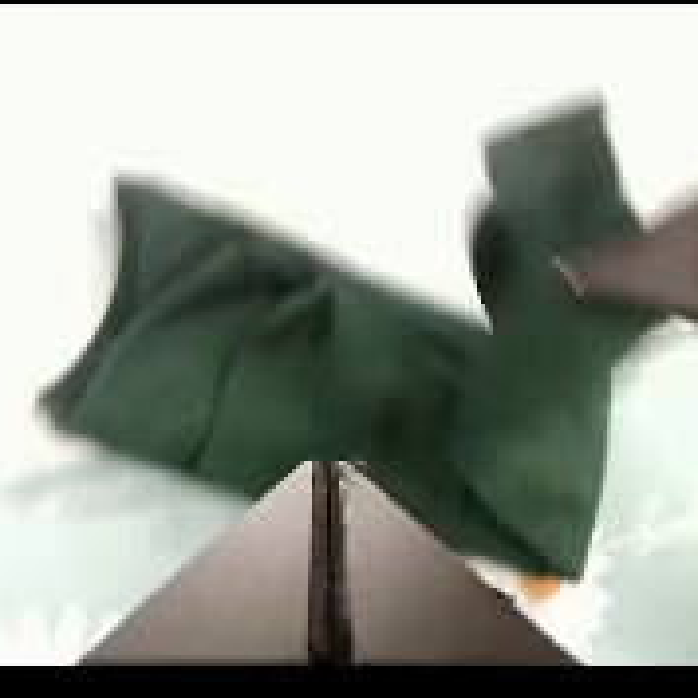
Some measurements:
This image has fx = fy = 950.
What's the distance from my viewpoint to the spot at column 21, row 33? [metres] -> 0.522
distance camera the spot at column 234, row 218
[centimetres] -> 55.9
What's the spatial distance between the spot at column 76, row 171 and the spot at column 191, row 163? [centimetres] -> 6.9
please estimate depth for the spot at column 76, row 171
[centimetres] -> 51.8
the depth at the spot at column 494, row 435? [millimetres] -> 591
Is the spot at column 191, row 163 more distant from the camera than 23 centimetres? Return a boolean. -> true
